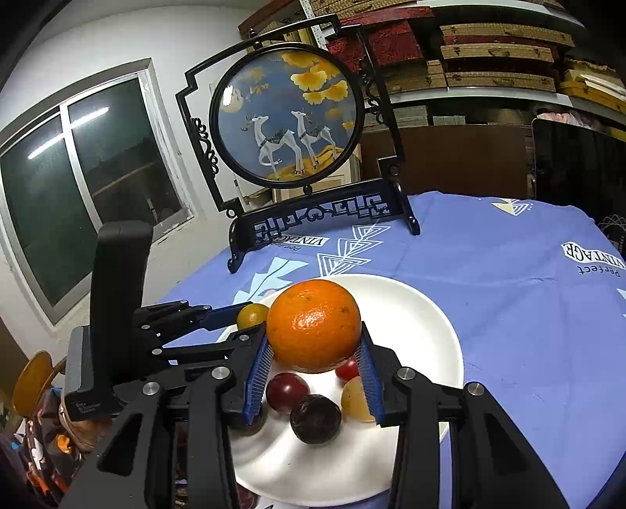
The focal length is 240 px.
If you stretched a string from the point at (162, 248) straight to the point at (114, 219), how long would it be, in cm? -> Approximately 35.7 cm.
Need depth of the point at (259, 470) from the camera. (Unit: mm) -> Approximately 142 mm.
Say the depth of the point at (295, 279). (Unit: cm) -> Approximately 39.3 cm.
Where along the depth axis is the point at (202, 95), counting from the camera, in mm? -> Approximately 1078 mm.
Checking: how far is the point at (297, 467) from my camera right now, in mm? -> Approximately 145 mm.
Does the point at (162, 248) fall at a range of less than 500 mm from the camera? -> No.
